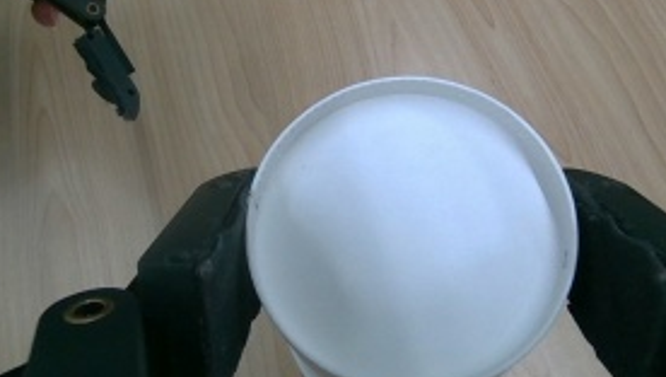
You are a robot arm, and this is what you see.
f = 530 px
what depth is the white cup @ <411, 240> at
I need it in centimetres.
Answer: 8.3 centimetres
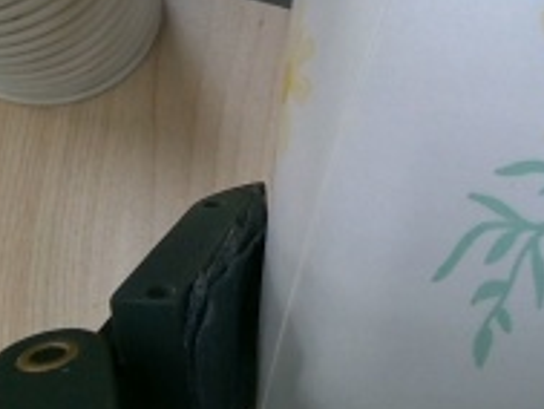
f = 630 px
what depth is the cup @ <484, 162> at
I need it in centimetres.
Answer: 6.5 centimetres
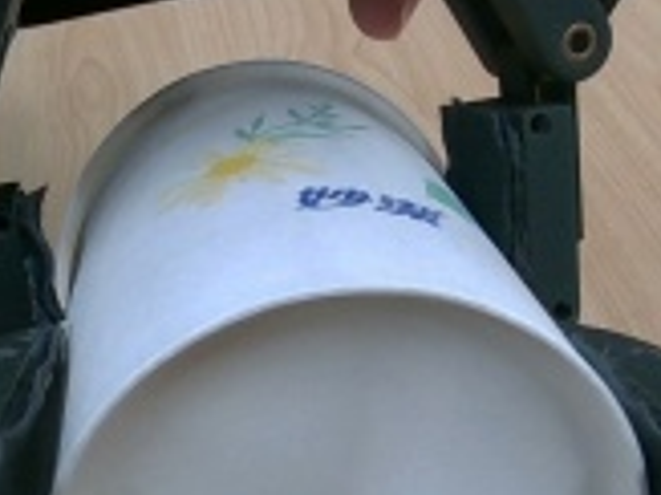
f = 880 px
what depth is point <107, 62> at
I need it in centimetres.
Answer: 42.2 centimetres
